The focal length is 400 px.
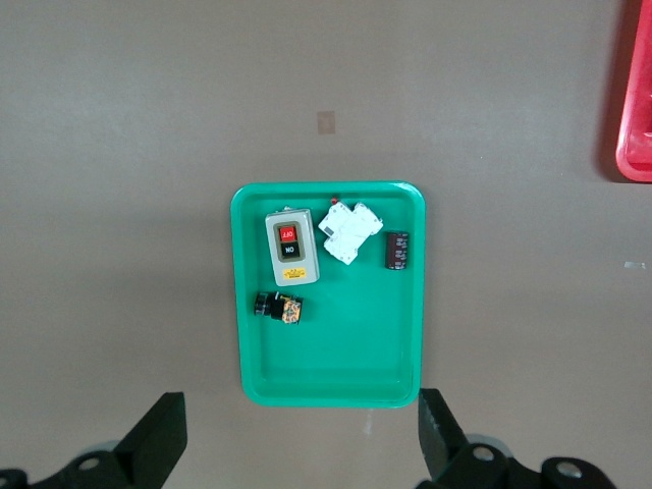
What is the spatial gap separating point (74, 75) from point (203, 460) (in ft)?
2.033

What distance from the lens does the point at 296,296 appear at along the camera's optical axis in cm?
58.6

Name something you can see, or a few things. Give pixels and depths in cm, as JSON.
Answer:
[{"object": "green tray", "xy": [336, 368], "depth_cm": 60.5}]

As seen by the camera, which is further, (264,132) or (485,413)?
(485,413)

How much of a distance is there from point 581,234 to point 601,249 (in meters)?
0.036

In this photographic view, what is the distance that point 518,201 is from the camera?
54.0 centimetres

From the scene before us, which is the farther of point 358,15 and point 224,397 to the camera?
point 224,397

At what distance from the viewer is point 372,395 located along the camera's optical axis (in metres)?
0.589

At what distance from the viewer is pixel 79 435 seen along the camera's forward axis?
657mm

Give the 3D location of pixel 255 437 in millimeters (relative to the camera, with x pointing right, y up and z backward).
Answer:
(-120, -307, -638)

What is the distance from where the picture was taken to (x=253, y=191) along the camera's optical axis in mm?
536

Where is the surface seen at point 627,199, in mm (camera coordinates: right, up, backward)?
(404, 67, -530)

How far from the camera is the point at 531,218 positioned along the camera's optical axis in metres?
0.543

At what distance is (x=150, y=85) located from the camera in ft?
1.763

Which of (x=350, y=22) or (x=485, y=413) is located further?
(x=485, y=413)

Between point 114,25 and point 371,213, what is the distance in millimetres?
426

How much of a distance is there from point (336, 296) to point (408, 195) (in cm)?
18.0

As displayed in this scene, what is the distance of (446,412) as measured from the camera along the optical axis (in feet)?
0.424
